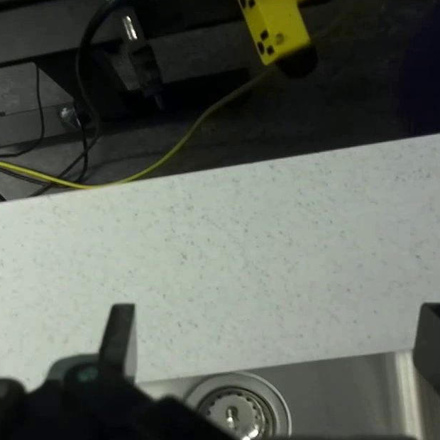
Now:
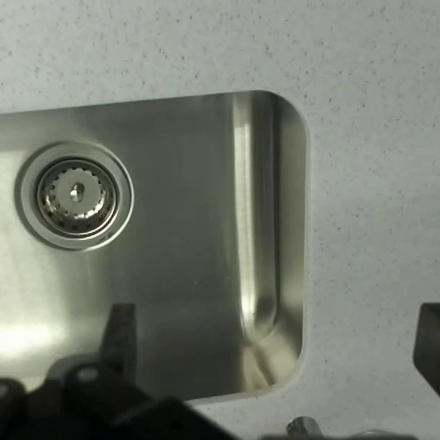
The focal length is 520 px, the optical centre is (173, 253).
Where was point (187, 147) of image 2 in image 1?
[342, 373]
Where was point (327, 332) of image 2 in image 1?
out of view
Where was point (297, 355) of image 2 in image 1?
out of view
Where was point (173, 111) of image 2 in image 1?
hidden
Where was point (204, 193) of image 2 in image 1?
[363, 419]
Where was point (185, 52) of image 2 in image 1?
[355, 317]
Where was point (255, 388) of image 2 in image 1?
out of view
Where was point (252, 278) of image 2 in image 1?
out of view
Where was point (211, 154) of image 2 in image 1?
[368, 380]
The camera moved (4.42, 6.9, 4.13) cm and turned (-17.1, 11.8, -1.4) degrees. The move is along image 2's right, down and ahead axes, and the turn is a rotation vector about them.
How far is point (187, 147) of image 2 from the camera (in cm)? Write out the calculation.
Match in image 1: (342, 373)
Lens distortion: small
Corrected for the turn = (342, 373) rotated by (17.1, -11.8, 1.4) degrees = (225, 216)
Disparity in y = 216 - 147 = 69 px
Pixels from centre = 216 - 253 = -37 px
Depth = (focal length * move down - pixels from centre * move ahead) / disparity = (520 * 6.9 - (-37) * 4.13) / 69 = (3588 - (-152.81)) / 69 = 3740.81 / 69 = 54.2 cm
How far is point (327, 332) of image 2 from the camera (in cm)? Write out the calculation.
Match in image 1: out of view, so can't triangulate
Estimated depth ~ 45.8 cm
